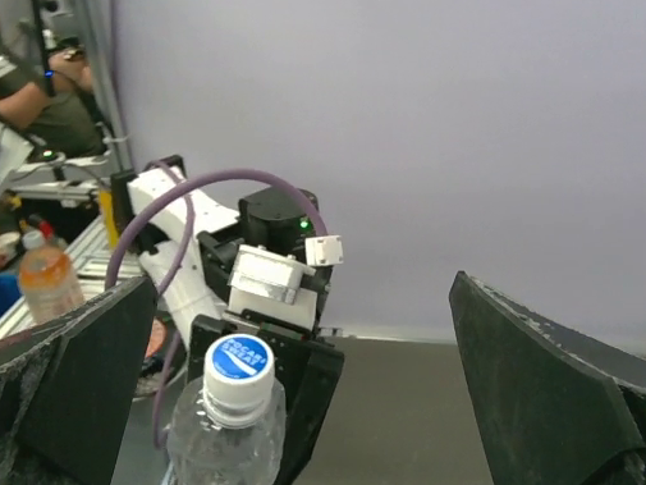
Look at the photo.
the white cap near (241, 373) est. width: 3.0 cm
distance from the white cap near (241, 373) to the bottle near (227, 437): 4.3 cm
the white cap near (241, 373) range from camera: 21.0 cm
